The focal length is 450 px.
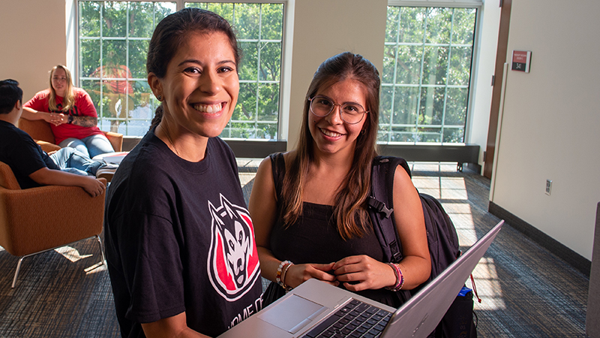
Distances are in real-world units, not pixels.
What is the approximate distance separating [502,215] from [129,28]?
577 cm

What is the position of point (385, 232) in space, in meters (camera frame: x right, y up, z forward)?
(0.29, -0.21, 1.52)

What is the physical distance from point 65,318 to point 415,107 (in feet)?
20.0

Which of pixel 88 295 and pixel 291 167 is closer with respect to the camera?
pixel 291 167

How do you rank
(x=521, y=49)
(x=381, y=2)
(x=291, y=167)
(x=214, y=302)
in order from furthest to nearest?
(x=381, y=2)
(x=521, y=49)
(x=291, y=167)
(x=214, y=302)

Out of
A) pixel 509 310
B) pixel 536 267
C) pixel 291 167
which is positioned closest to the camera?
pixel 291 167

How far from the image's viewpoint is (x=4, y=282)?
3.10m

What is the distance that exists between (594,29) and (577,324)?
2250mm

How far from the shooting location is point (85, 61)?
272 inches

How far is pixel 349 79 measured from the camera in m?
1.54

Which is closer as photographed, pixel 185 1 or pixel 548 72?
pixel 548 72

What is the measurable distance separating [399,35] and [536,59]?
3.13 meters

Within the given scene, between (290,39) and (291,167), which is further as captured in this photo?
(290,39)

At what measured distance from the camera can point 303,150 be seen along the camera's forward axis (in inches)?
65.1

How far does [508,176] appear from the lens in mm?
4785

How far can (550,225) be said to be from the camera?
405 cm

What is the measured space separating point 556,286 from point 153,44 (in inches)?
133

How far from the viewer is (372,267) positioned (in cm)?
138

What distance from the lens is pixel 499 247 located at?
4.09 metres

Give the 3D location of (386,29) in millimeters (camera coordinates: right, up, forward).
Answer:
(1379, 2214, 7223)

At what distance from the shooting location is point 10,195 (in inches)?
112

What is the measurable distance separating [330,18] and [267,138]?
2185 millimetres

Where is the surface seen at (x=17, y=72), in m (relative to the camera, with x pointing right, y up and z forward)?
(-3.84, 1.31, 6.18)
